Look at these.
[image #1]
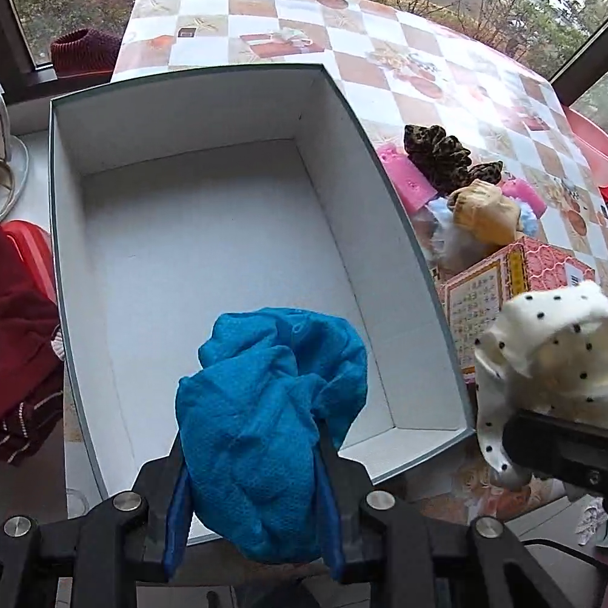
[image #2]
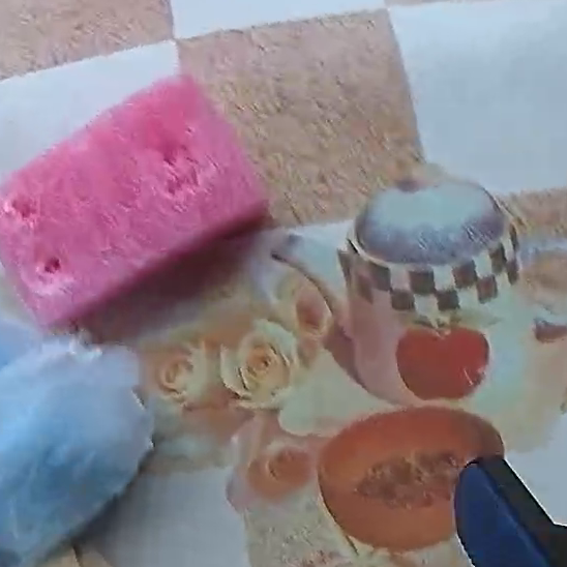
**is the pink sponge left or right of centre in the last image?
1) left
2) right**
1

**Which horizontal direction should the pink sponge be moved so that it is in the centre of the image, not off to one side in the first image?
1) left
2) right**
1

